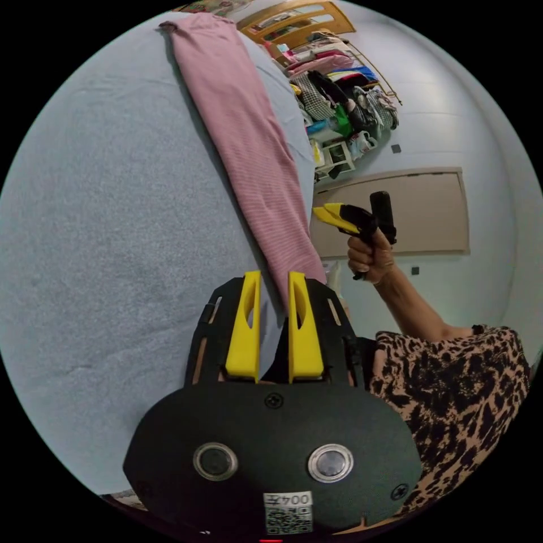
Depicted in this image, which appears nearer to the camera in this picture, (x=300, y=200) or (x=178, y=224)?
(x=178, y=224)

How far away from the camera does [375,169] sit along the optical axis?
157.5cm

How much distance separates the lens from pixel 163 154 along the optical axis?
0.411 feet

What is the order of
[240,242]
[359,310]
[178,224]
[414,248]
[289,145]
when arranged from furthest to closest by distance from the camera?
[359,310] > [414,248] > [289,145] > [240,242] > [178,224]

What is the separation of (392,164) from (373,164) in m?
0.268

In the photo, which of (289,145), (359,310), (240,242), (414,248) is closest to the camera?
(240,242)

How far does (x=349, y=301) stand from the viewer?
2194mm

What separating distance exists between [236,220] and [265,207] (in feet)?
0.194

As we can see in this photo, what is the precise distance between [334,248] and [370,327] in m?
1.322

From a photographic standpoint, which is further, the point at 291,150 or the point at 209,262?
the point at 291,150

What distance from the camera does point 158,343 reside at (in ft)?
0.429

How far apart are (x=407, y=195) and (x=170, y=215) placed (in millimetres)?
2471

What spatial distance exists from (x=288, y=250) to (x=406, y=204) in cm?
227.9

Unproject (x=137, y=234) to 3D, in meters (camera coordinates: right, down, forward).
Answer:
(-0.130, -0.040, 0.117)

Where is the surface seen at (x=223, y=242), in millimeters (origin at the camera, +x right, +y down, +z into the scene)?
(-65, -44, 202)

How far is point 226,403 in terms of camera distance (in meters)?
0.045

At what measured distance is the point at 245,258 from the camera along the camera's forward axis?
0.232 metres

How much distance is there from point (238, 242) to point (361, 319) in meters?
2.453

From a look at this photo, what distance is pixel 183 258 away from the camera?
158 millimetres

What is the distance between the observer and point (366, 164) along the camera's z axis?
5.296ft

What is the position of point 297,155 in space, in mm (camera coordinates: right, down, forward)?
(63, -309, 340)

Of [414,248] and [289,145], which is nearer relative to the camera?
[289,145]

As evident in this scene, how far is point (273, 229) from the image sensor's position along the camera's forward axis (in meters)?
0.259
